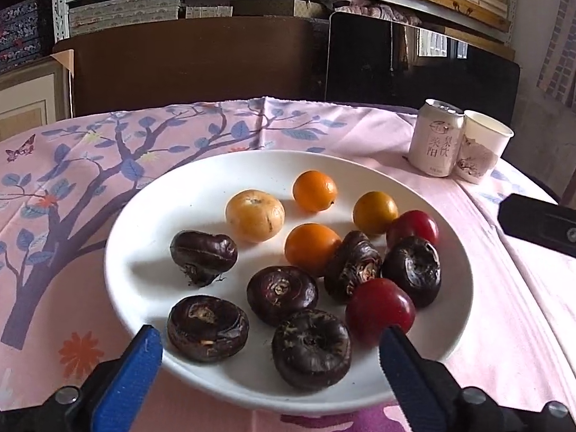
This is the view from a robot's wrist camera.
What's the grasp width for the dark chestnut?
4.0 centimeters
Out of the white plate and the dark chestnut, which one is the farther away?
the white plate
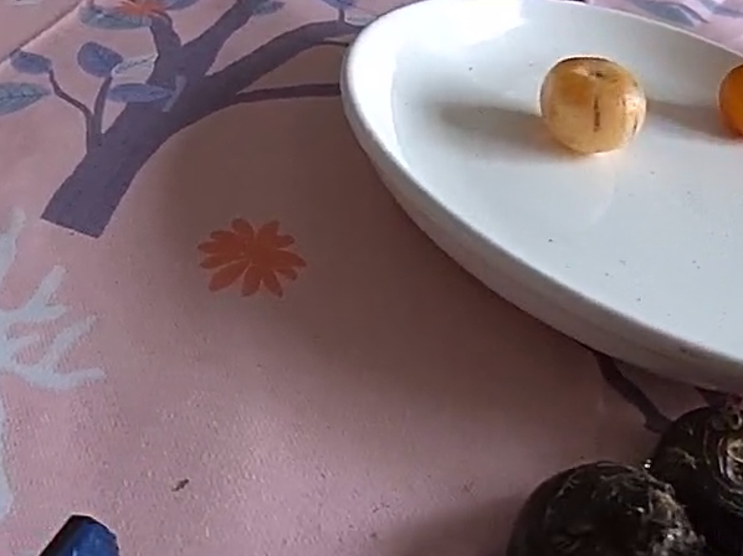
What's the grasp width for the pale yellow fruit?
4.2 centimeters
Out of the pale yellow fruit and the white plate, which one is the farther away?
the pale yellow fruit
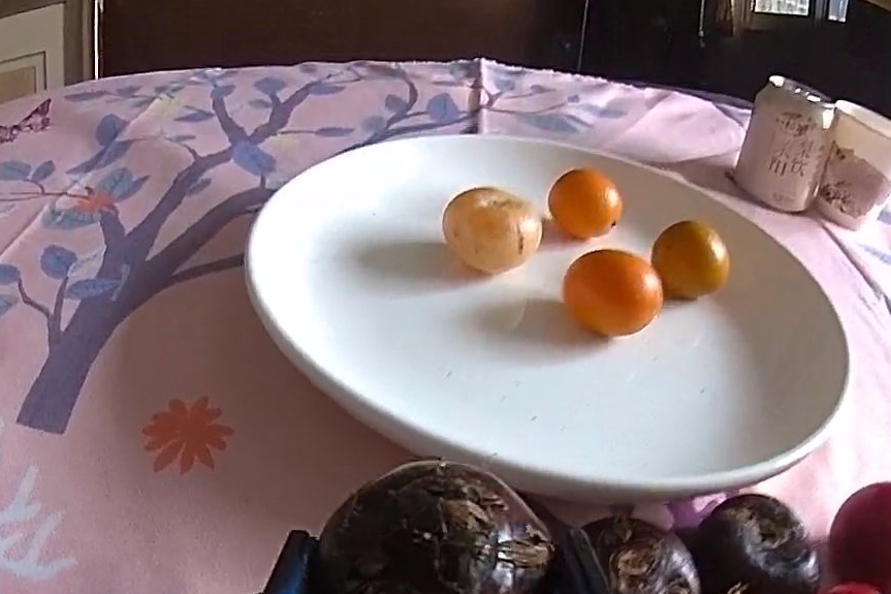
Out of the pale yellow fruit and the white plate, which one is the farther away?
the pale yellow fruit
